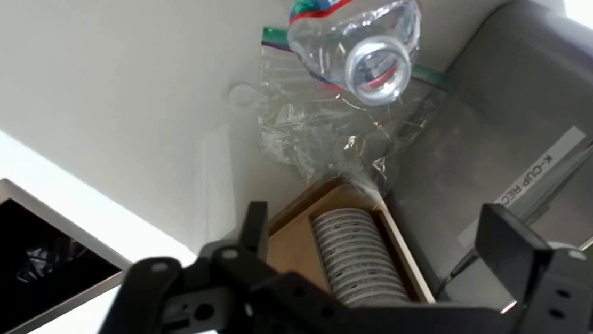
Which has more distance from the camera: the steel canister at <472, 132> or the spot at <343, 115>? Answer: The spot at <343, 115>
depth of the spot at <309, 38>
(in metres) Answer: 0.205 metres
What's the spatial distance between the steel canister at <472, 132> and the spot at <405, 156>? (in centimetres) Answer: 8.9 centimetres
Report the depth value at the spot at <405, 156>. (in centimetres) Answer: 42.4 centimetres
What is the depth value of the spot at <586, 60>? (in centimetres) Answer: 27.1 centimetres
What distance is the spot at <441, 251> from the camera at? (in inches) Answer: 13.6 inches
